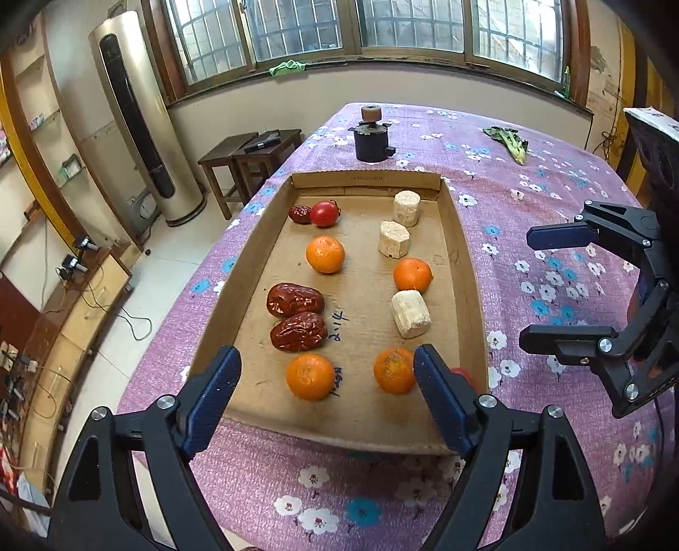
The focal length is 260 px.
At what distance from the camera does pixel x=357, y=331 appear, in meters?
0.212 m

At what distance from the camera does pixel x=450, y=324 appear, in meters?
0.207 m

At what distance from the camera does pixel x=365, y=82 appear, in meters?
1.075 m

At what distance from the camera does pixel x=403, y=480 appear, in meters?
0.132 m

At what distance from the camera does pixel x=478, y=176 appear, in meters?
0.326 m

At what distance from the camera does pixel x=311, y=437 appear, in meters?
0.131 m

